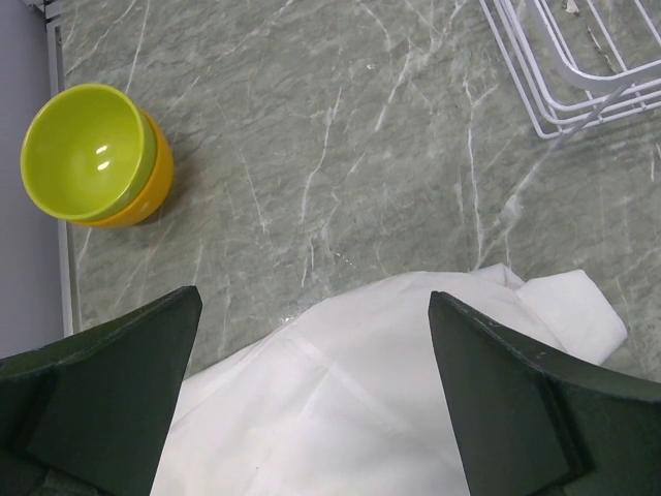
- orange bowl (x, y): column 146, row 197
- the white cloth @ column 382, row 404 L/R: Right.
